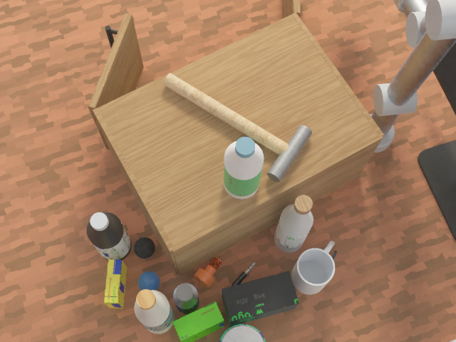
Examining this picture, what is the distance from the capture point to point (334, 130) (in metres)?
1.099

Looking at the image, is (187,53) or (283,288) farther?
(187,53)

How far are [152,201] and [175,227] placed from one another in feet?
0.205

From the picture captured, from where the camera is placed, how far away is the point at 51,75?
4.465 ft

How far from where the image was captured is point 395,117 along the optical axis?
1.183 m

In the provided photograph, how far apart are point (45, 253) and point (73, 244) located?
0.187 ft

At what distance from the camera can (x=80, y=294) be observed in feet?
3.891

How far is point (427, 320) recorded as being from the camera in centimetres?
117.8

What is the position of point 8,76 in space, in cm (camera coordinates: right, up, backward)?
(-49.3, 21.3, -135.8)

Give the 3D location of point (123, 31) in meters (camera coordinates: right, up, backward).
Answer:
(-0.202, 0.270, -1.168)

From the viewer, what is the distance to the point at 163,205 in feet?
3.420

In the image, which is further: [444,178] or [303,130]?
[444,178]

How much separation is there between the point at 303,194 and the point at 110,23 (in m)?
0.629

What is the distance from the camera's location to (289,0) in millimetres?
1266

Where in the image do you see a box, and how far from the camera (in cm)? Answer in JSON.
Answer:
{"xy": [199, 323], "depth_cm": 107.5}

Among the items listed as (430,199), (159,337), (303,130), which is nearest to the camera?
(303,130)

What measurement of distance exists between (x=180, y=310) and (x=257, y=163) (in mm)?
363

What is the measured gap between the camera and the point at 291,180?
106.2cm
